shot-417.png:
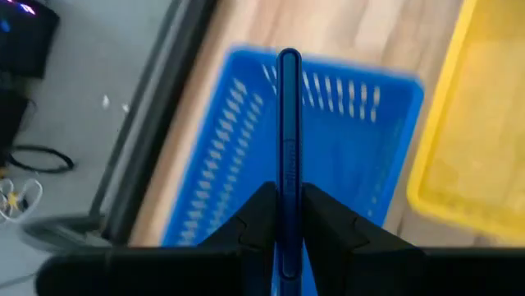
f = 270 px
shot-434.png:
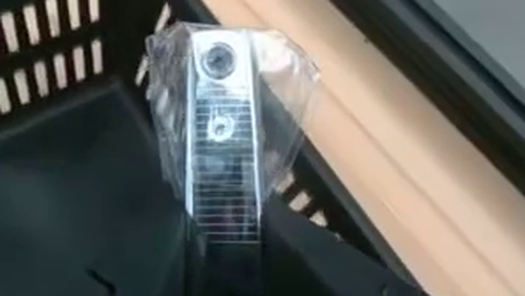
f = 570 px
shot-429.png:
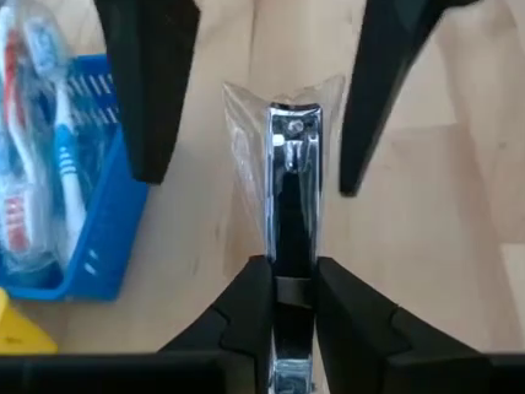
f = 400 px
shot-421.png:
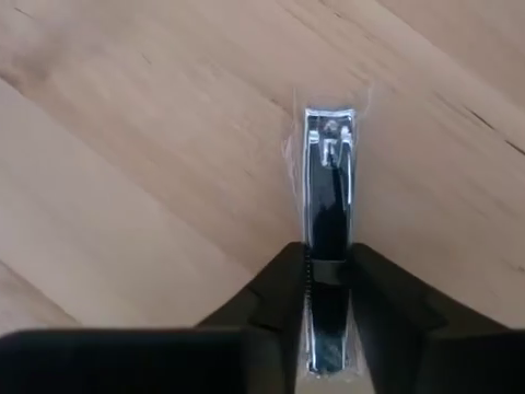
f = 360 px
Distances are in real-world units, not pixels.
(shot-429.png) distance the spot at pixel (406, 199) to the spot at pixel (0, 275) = 25 cm
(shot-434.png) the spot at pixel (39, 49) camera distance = 17 cm
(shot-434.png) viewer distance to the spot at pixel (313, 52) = 24 cm
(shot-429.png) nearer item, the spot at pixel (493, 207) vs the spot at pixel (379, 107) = The spot at pixel (379, 107)
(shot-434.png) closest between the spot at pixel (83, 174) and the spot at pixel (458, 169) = The spot at pixel (83, 174)
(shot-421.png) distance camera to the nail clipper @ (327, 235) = 10 cm
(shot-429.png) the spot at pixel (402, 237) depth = 21 cm
